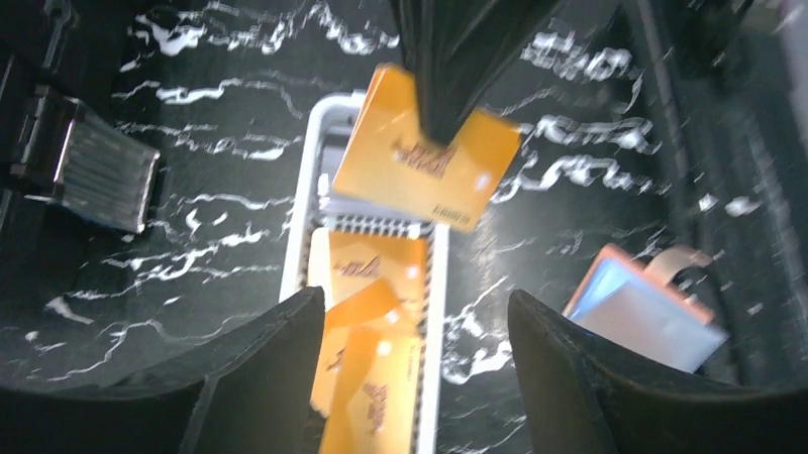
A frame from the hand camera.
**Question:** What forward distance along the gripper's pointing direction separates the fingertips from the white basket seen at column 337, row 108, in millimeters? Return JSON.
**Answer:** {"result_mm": 207}

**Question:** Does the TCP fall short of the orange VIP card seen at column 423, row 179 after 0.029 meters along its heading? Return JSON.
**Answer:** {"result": true}

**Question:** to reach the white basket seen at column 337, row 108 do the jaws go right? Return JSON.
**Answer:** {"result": false}

